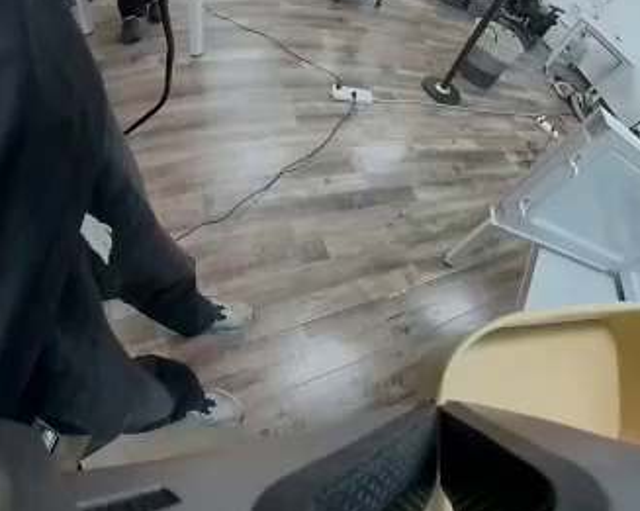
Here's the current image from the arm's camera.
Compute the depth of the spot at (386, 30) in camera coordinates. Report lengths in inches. 83.6in
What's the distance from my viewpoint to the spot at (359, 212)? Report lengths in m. 1.391m
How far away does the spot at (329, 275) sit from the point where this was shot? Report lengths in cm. 125.6cm
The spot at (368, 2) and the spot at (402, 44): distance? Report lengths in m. 0.692m
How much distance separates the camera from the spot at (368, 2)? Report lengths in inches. 90.0in
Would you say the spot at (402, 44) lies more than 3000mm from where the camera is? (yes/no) no
